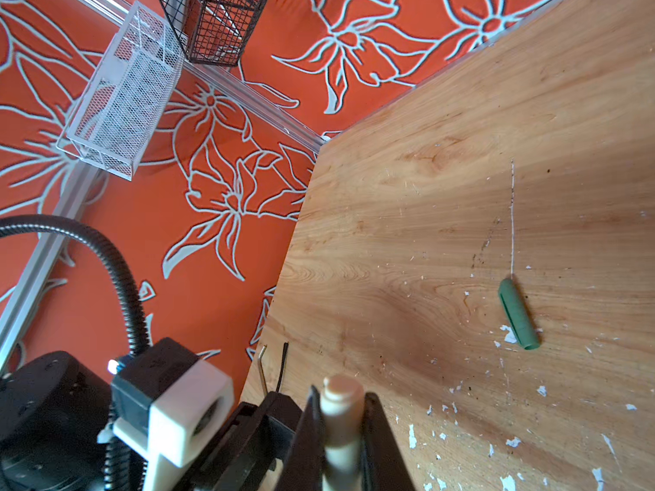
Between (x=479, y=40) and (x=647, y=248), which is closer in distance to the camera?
(x=647, y=248)

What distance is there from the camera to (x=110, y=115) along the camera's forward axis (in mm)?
489

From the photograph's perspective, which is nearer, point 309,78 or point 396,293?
point 396,293

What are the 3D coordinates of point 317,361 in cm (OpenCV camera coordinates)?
(-1.5, 17.9, 48.2)

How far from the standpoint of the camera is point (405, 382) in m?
0.33

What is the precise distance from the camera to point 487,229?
0.993 ft

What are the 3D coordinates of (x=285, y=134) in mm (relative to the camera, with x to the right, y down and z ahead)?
(-115, -289, 812)

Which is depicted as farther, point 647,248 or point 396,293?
point 396,293

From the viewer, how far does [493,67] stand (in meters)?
0.37

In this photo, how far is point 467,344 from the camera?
0.28 m

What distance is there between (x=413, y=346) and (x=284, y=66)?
1.927ft

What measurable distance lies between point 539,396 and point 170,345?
261 mm

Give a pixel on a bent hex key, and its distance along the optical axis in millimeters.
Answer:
(262, 369), 637 millimeters

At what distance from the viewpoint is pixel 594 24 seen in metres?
0.28

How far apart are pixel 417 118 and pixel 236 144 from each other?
18.36 inches

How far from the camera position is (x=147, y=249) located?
64.4cm

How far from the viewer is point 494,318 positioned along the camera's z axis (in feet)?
0.87

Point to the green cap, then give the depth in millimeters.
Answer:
(519, 321), 238 millimeters

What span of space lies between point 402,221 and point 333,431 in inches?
14.42
